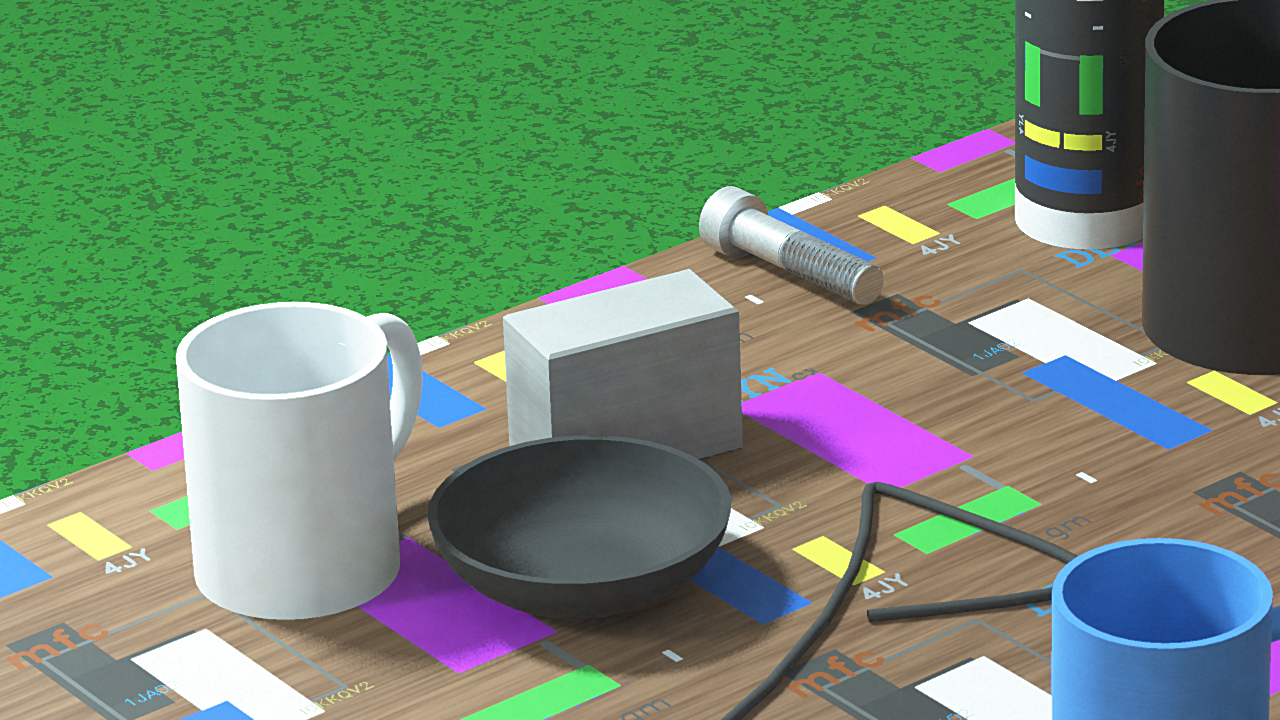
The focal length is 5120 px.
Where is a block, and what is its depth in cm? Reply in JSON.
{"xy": [629, 367], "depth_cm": 175.0}
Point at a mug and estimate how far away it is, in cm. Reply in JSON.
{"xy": [295, 455], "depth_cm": 166.5}
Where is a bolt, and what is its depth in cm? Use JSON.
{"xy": [784, 246], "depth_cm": 188.9}
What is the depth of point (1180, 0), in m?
3.697
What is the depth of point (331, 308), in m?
1.711
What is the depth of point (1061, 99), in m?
1.891
